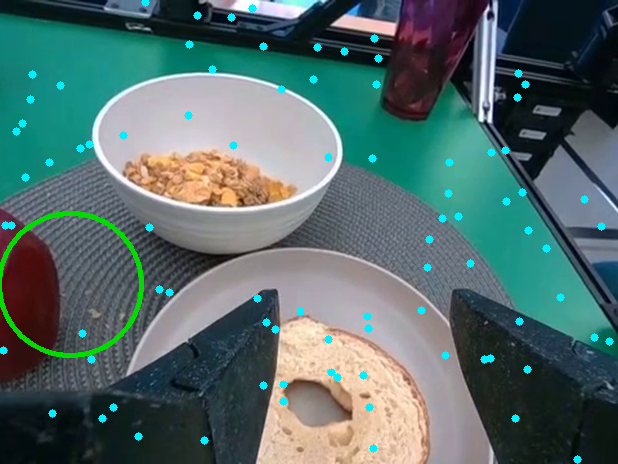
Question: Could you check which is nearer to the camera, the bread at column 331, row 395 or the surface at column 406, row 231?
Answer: The bread at column 331, row 395

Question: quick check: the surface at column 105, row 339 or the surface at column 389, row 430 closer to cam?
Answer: The surface at column 389, row 430

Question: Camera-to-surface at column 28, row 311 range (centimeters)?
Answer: 18.6 cm

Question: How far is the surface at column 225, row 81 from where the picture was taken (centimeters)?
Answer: 31.2 cm

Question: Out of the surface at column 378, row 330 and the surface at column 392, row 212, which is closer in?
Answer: The surface at column 378, row 330

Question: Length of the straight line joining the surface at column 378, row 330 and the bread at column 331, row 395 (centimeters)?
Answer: 5.8 cm

